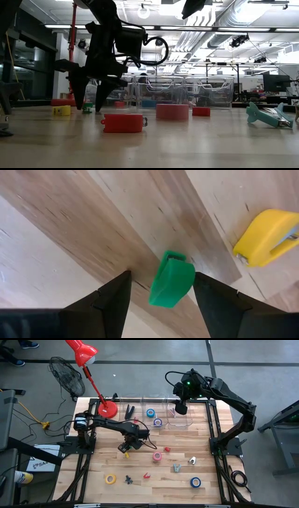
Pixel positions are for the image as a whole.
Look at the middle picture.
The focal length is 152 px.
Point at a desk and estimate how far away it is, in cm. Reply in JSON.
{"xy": [55, 272], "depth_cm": 9.9}
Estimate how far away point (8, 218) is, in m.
0.08
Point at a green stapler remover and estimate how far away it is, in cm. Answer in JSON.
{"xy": [171, 284], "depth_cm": 8.8}
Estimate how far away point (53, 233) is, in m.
0.09
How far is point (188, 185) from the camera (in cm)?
8.8
